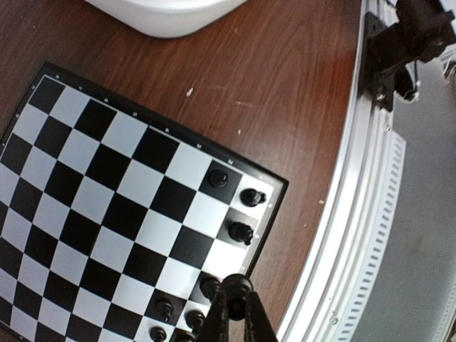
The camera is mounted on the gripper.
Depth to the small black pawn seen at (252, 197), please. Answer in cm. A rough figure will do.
About 21 cm.
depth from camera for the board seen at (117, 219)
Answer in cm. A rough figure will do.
18 cm or so.
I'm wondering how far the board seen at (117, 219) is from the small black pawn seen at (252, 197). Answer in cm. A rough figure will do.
The distance is about 12 cm.
